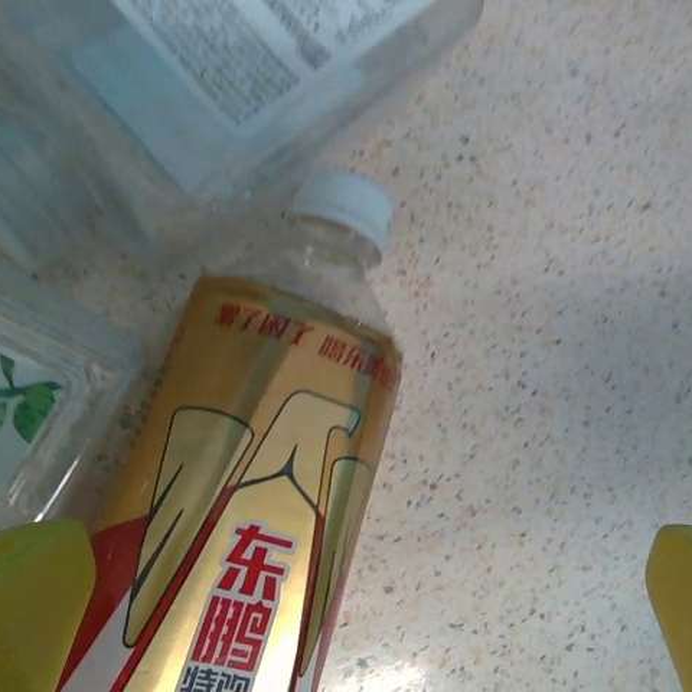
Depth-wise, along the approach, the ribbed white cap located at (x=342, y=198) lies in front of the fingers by 3.7 inches.
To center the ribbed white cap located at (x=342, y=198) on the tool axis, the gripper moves 0.3 inches to the left and 1.5 inches up.
